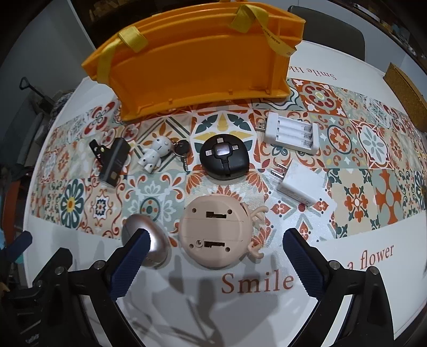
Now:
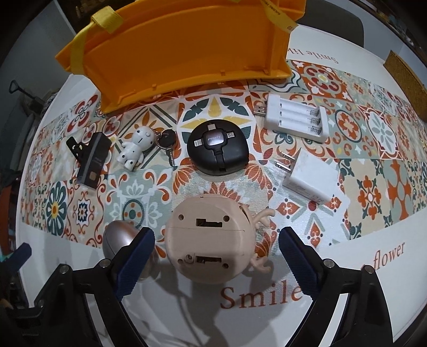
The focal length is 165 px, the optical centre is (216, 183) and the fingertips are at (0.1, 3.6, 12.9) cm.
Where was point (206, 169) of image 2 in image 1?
[214, 174]
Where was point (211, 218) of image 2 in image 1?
[217, 211]
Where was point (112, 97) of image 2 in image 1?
[132, 107]
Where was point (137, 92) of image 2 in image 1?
[154, 104]
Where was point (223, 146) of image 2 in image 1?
[229, 156]
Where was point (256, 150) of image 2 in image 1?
[255, 160]
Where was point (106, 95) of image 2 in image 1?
[126, 105]
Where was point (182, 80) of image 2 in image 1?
[195, 97]
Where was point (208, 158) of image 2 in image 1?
[217, 166]
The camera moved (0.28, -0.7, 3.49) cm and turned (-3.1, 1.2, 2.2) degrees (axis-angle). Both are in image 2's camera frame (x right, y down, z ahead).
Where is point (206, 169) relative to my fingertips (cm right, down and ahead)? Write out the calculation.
Match in image 1: (214, 174)
Lens distortion: small
Corrected for the turn = (214, 174) rotated by (3.1, -1.2, -2.2) degrees = (210, 165)
Shift in x = 210 - 206 = 4 px, too small to triangulate
Depth ≈ 14.4 cm
Right of the camera = (x - centre x) × depth / focal length = (206 - 216) × 14.4 / 165 = -0.9 cm
Down from the camera = (y - centre y) × depth / focal length = (169 - 183) × 14.4 / 165 = -1.2 cm
From the fingertips = (right, down, depth) - fingertips = (-0.9, -1.2, 14.4) - (0.1, 3.6, 12.9) = (-1.0, -4.8, 1.5) cm
If I closed now, would that point be between the fingertips? no
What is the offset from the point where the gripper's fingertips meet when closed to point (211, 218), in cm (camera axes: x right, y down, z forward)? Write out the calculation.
Match in image 1: (217, 211)
Lens distortion: small
Corrected for the turn = (217, 211) rotated by (3.1, -1.2, -2.2) degrees = (214, 202)
Shift in y = 202 - 218 = -16 px
Pixels from centre = 202 - 183 = 19 px
Depth = (focal length × move down - pixels from centre × move ahead) / shift = (165 × (-0.7) - 19 × 3.49) / (-16) = (-115.5 - 66.31) / (-16) = -181.81 / (-16) = 11.4 cm
Right of the camera = (x - centre x) × depth / focal length = (211 - 216) × 11.4 / 165 = -0.3 cm
Down from the camera = (y - centre y) × depth / focal length = (218 - 183) × 11.4 / 165 = 2.4 cm
From the fingertips = (right, down, depth) - fingertips = (-0.3, 2.4, 11.4) - (0.1, 3.6, 12.9) = (-0.4, -1.2, -1.5) cm
If I closed now, would that point be between the fingertips? maybe
